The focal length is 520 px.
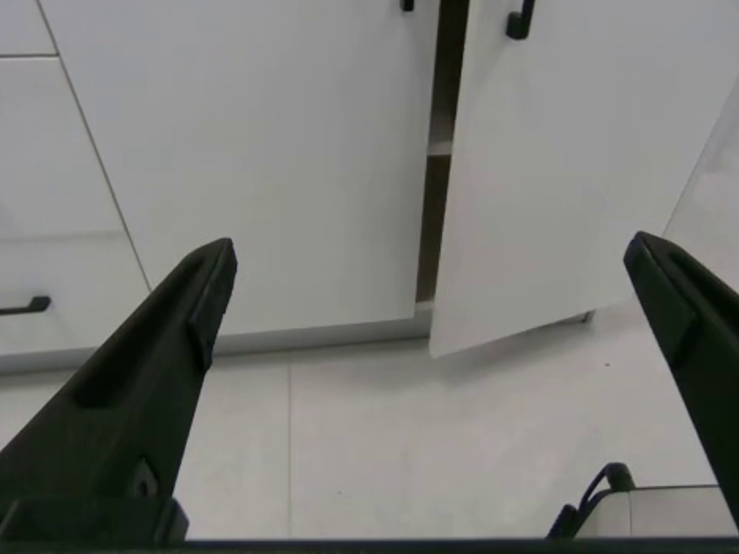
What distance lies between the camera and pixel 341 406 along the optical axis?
849mm

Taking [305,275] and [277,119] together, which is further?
[305,275]

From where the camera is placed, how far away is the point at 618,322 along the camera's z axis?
3.209 feet

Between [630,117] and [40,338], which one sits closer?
[630,117]

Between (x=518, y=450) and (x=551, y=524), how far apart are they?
116 millimetres

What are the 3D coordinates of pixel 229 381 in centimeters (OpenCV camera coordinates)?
(-23.3, 17.6, 88.5)

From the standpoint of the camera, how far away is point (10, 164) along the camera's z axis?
2.028 feet

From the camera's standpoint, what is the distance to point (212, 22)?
0.540m

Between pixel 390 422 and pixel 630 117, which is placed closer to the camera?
pixel 630 117

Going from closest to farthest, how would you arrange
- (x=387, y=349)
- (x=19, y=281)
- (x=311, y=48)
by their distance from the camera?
(x=311, y=48) → (x=19, y=281) → (x=387, y=349)

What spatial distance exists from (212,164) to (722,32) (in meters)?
0.622

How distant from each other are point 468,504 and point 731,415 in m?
0.709

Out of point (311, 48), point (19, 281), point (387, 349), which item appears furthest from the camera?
point (387, 349)

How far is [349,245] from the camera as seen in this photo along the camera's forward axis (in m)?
0.739

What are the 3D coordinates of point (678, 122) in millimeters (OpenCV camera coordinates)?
(403, -202, 655)

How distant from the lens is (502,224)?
695 millimetres

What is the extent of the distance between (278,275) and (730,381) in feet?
2.286

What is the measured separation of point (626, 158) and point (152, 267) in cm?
65.6

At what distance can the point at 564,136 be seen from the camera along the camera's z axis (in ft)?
2.067

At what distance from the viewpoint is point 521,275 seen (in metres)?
0.768

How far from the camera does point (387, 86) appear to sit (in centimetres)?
60.5

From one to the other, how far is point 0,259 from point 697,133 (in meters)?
0.934

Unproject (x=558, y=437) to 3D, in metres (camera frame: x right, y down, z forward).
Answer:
(0.300, 0.255, 0.801)
